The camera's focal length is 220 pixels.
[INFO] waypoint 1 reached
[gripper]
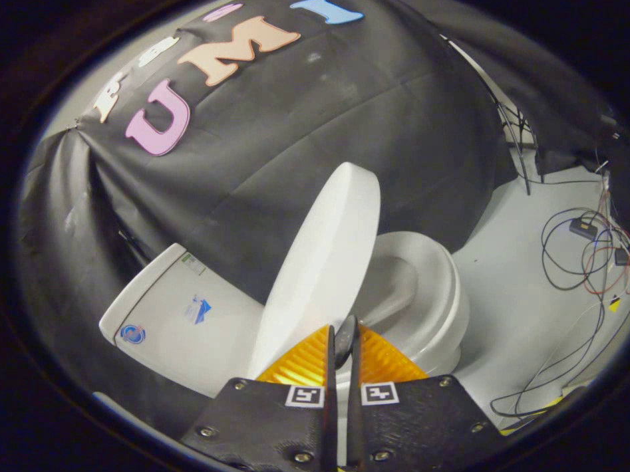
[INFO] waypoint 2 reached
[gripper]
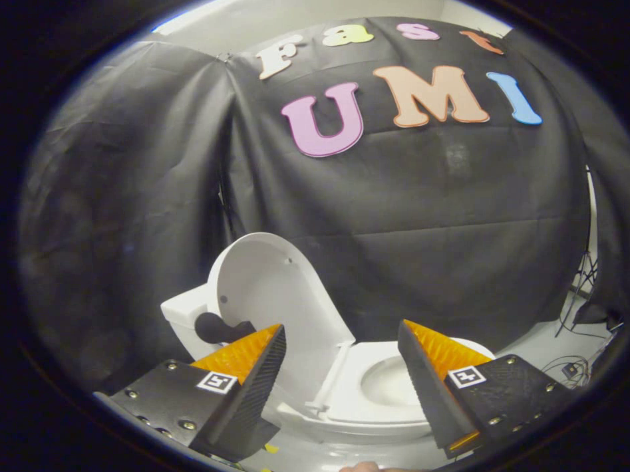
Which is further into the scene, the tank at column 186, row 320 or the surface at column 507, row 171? the surface at column 507, row 171
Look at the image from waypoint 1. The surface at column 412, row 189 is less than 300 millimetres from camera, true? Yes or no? no
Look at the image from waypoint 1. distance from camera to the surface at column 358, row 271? Close to 140 millimetres.
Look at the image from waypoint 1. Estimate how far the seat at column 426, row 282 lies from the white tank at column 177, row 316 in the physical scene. Somewhere around 449 millimetres.
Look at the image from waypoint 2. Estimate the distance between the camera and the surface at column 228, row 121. I'd estimate 766 millimetres.
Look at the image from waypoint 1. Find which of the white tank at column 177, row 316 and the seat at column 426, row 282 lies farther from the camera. The white tank, by depth.
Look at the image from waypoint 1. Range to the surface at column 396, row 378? Somewhere near 71 millimetres.
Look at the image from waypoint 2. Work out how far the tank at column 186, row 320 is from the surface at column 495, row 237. Somewhere around 829 millimetres.
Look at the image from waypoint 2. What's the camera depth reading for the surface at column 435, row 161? The depth is 592 millimetres.
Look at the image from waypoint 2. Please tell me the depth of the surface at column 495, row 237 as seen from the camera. 529 millimetres or so.
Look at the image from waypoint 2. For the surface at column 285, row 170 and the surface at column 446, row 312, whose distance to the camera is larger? The surface at column 285, row 170, it's more distant.
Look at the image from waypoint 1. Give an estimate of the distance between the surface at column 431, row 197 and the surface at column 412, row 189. Approximately 82 millimetres.
